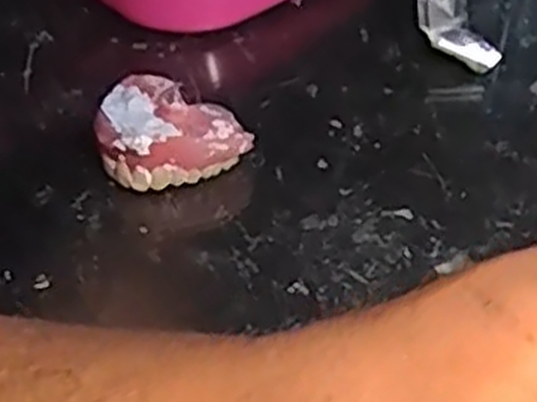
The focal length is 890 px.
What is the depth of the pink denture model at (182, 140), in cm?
37.8
